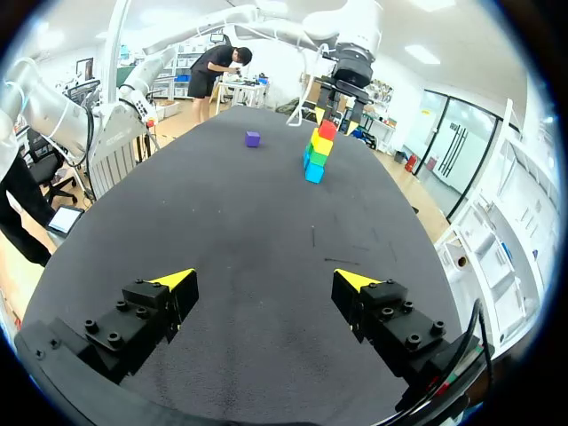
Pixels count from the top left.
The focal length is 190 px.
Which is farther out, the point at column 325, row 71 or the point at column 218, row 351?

The point at column 325, row 71 lies farther out.

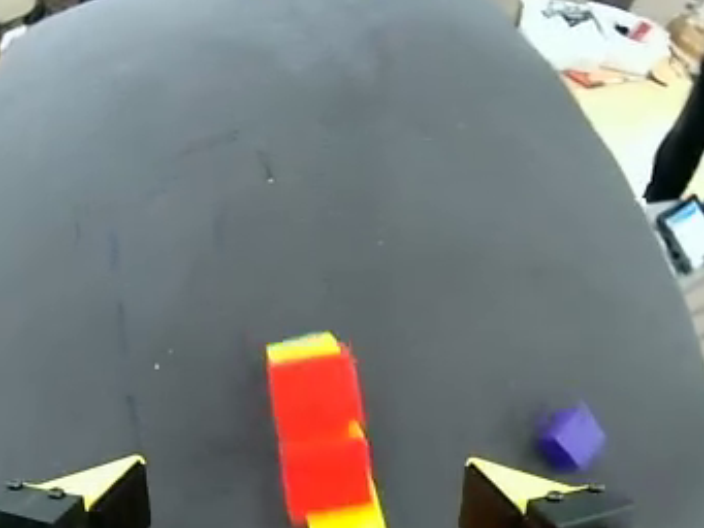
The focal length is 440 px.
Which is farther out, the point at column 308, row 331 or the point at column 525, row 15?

The point at column 525, row 15 lies farther out.

